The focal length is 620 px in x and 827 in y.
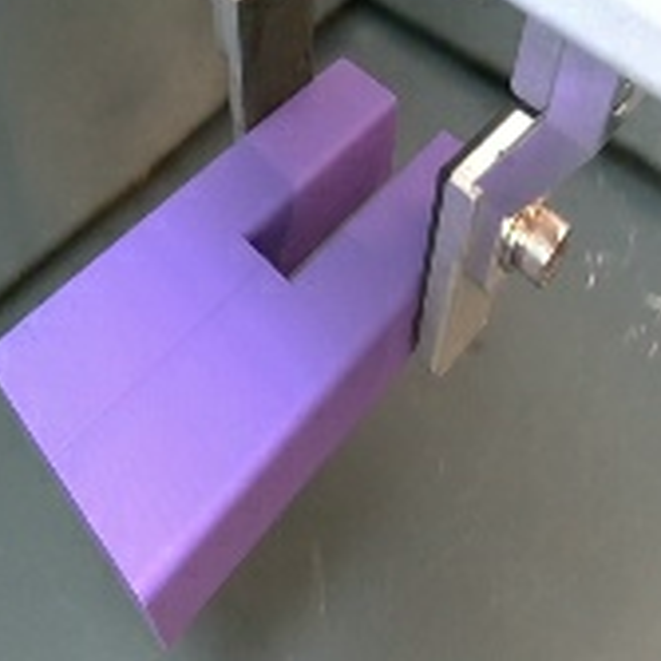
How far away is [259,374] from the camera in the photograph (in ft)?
0.40

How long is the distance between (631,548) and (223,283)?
129mm

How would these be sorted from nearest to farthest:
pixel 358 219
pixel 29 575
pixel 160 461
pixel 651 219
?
1. pixel 160 461
2. pixel 358 219
3. pixel 29 575
4. pixel 651 219

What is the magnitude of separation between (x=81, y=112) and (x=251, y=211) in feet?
0.40

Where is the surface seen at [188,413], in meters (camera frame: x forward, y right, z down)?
(0.116, -0.027, 0.012)

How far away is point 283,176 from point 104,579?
0.326ft

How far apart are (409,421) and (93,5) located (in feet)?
0.54

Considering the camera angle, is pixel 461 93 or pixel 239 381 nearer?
pixel 239 381

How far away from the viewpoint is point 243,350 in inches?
4.88

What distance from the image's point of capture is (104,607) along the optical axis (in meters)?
0.17

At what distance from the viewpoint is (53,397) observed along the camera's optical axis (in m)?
0.12

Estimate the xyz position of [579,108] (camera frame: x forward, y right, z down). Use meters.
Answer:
(0.103, 0.041, -0.027)

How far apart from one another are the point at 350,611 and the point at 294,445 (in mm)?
64

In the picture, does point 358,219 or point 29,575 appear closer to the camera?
point 358,219

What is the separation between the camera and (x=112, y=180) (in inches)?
9.35

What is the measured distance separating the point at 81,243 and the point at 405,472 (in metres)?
0.14

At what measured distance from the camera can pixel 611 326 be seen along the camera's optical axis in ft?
0.71

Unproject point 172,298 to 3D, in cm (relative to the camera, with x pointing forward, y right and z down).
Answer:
(12.9, -3.3, -0.5)

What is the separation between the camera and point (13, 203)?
217 millimetres

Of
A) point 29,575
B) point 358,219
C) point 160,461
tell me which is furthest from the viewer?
point 29,575

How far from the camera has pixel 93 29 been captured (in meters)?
0.23

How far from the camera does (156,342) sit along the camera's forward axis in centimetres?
12.3
